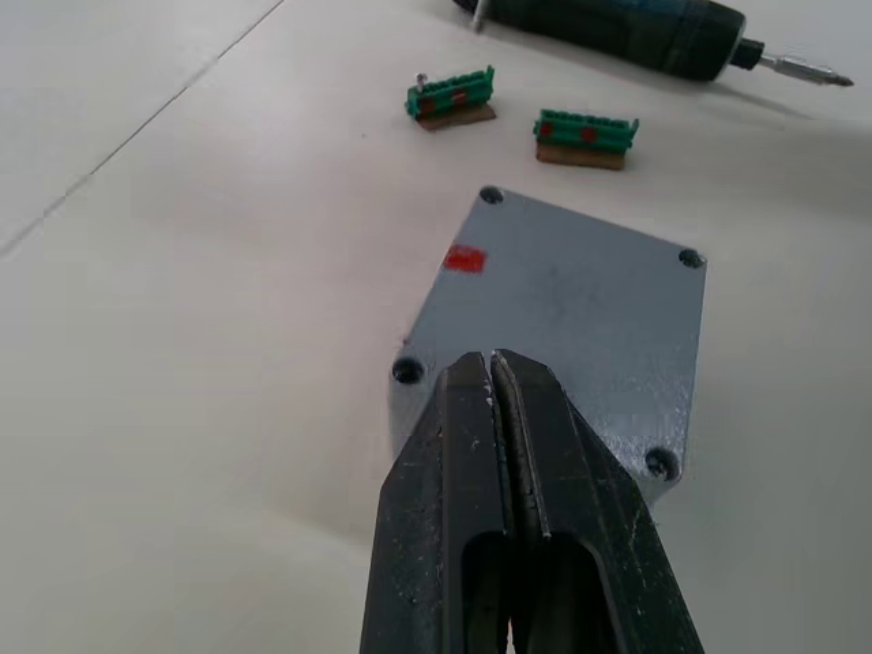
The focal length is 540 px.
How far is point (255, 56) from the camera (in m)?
0.283
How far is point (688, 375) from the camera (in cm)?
12.4
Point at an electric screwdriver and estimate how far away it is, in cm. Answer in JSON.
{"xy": [613, 25], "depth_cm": 28.1}
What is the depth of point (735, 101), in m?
0.284
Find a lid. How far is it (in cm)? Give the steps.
Pixel: (572, 307)
Edges: (418, 315), (695, 367)
Apparent size = √((695 − 418)² + (367 − 315)²) = 282 px
True size ≈ 6.7 cm
Depth = focal length × true size ÷ apparent size = 540 × 6.7 ÷ 282 = 12.8 cm
